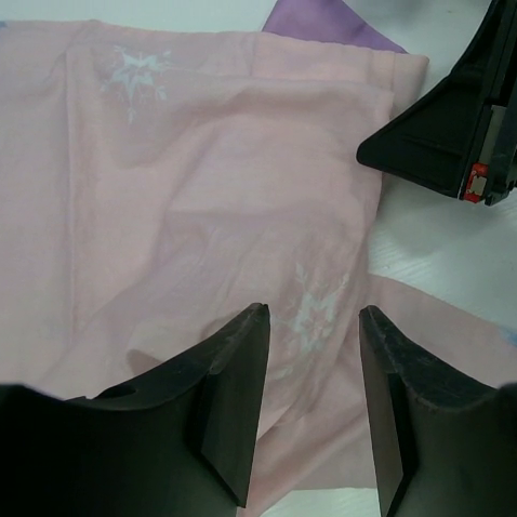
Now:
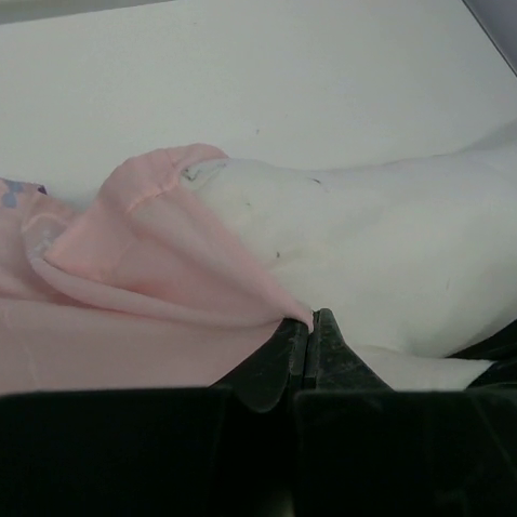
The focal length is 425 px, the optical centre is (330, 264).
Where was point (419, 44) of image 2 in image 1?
out of view
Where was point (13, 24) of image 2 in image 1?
out of view
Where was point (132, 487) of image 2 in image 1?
on the gripper
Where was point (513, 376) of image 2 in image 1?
moved
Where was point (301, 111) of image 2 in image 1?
out of view
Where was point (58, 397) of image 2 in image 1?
on the gripper
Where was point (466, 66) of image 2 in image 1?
out of view
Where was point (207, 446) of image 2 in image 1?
on the gripper
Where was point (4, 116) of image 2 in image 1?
out of view
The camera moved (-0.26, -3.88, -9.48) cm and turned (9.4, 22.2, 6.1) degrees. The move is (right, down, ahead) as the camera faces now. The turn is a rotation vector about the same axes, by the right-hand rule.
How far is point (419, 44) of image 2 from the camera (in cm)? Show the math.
Match in image 1: out of view, so can't triangulate
Depth ≈ 61.2 cm
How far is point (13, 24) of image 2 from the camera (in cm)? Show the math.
Match in image 1: out of view, so can't triangulate
Depth ≈ 41.2 cm
